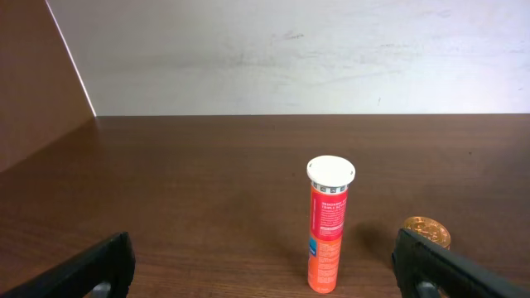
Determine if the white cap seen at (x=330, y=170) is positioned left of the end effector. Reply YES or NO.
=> NO.
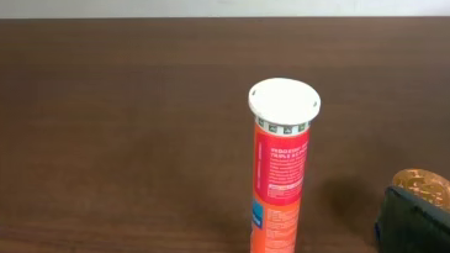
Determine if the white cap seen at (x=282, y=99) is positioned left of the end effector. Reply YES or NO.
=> NO.
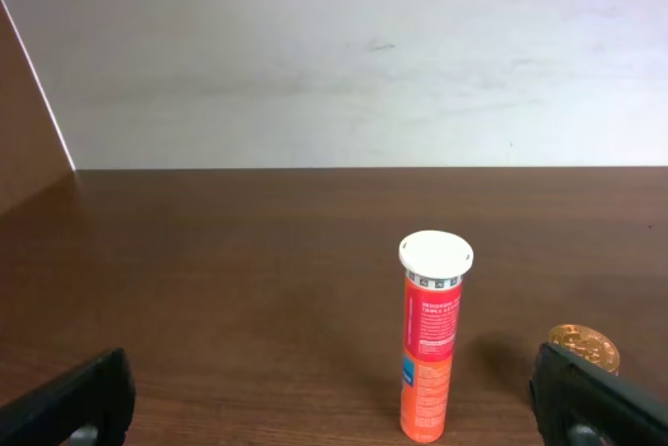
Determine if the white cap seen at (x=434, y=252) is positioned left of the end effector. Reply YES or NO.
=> NO.
